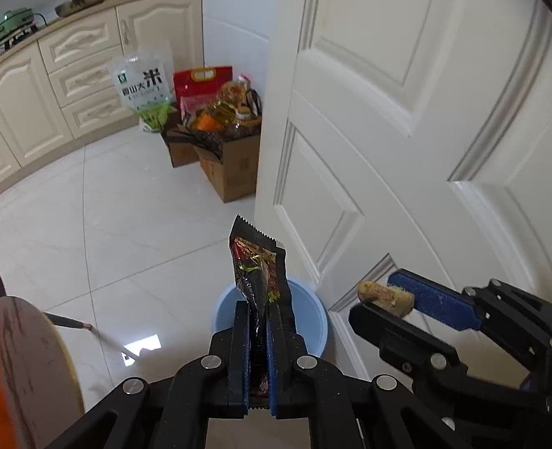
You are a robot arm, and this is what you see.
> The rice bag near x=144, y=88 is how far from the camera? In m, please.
1.096 meters from the camera.
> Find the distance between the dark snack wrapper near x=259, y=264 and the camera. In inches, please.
5.4 inches.
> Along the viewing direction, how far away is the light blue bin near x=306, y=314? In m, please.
0.640 meters from the camera.
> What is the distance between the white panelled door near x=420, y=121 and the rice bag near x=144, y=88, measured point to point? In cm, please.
I get 132.4 centimeters.
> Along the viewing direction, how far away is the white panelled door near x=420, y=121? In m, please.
Its depth is about 0.244 meters.
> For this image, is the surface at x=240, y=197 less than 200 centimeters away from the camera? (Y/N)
Y
